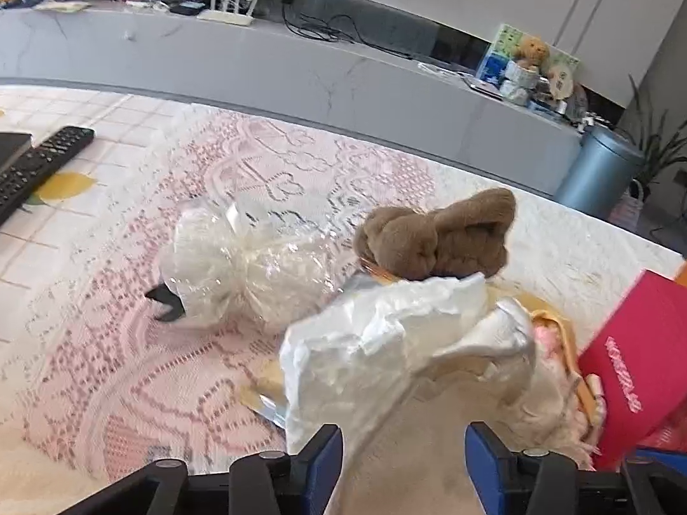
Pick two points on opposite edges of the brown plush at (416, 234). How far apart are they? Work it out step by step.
True size ≈ 12.3 cm
Opposite edges: (354, 237), (508, 232)
Apparent size = √((508 - 354)² + (237 - 232)²) = 154 px
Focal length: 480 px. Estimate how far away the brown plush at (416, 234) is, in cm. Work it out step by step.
Distance from the camera = focal length · true size / apparent size = 480 · 12.3 / 154 = 38.3 cm
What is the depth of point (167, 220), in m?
0.35
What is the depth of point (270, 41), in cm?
140.6
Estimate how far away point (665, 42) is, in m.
1.64
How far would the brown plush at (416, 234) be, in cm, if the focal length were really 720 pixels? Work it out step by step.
Distance from the camera = focal length · true size / apparent size = 720 · 12.3 / 154 = 57.5 cm
